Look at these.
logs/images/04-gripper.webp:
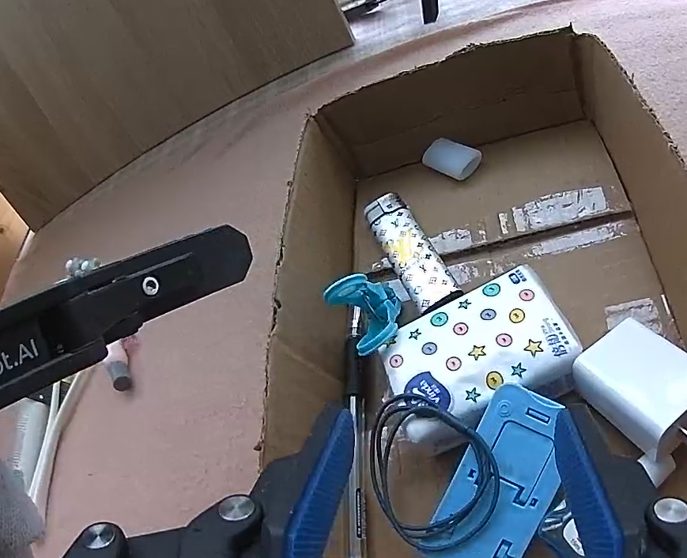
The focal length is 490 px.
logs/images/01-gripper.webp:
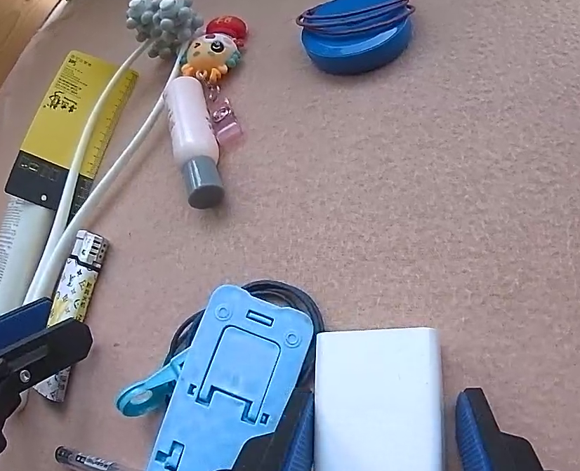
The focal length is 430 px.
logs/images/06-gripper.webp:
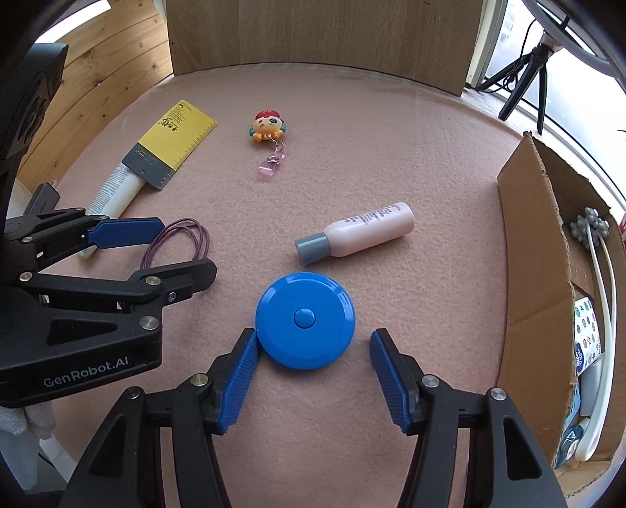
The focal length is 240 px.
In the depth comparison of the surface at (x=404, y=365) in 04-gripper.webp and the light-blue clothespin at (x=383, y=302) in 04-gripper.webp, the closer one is the surface at (x=404, y=365) in 04-gripper.webp.
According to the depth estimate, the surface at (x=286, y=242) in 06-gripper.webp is 14 centimetres from the camera.
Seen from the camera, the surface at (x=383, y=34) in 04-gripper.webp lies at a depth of 43 centimetres.
